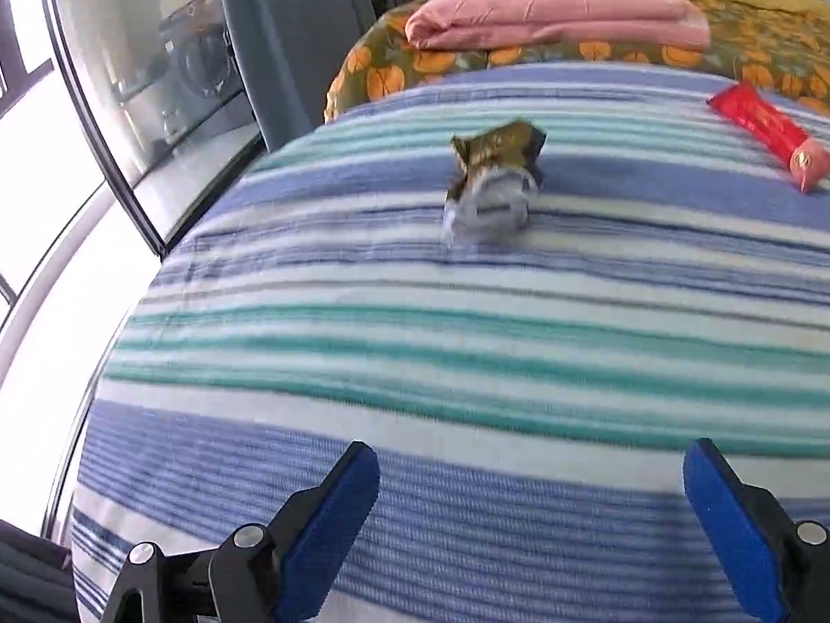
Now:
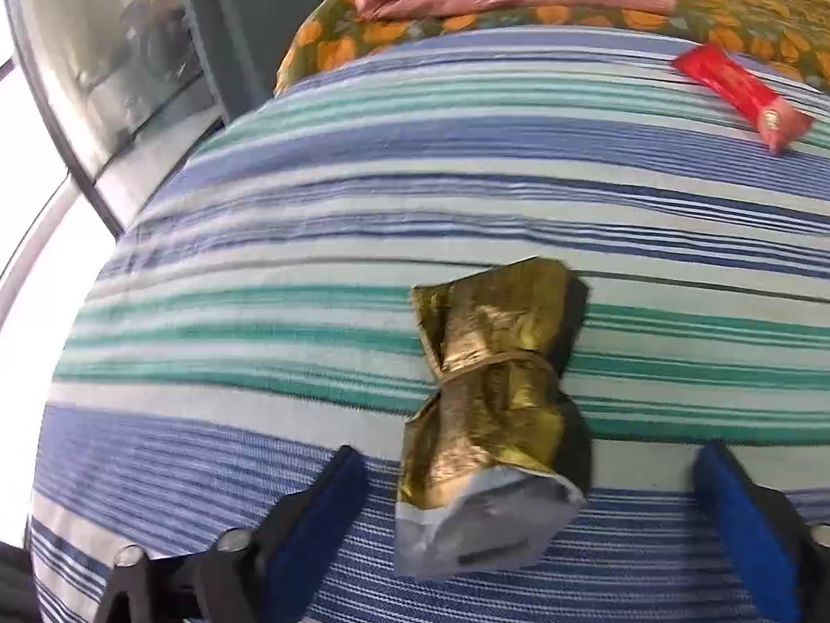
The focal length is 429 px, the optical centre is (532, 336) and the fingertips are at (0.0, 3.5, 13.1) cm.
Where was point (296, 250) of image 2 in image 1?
[364, 272]
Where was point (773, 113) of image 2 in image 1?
[804, 153]
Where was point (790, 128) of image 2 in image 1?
[819, 167]
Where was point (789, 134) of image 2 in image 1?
[818, 173]
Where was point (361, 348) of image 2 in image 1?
[435, 365]
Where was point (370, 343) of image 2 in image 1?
[447, 362]
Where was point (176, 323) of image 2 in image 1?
[242, 333]
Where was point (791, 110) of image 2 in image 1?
[821, 150]
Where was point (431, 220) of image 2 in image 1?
[496, 251]
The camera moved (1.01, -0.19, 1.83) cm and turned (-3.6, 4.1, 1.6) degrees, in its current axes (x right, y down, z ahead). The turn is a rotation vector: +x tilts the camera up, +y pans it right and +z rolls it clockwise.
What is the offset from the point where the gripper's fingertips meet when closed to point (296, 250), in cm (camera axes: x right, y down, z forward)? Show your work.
Same point in image 1: (364, 272)
Lens distortion: too large to triangulate
Depth ≈ 16.7 cm
Right of the camera ≈ -10.5 cm
Down from the camera ≈ -3.9 cm
Offset = (right, down, depth) - fingertips = (-10.5, -3.9, 16.7) - (0.0, 3.5, 13.1) = (-10.5, -7.4, 3.6) cm
Between the fingers? no
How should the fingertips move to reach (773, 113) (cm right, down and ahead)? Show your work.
Same point in image 1: (804, 153)
Lens distortion: too large to triangulate
Depth ≈ 20.0 cm
Right of the camera ≈ 14.4 cm
Down from the camera ≈ -13.3 cm
Offset = (right, down, depth) - fingertips = (14.4, -13.3, 20.0) - (0.0, 3.5, 13.1) = (14.4, -16.8, 6.9) cm
Between the fingers? no
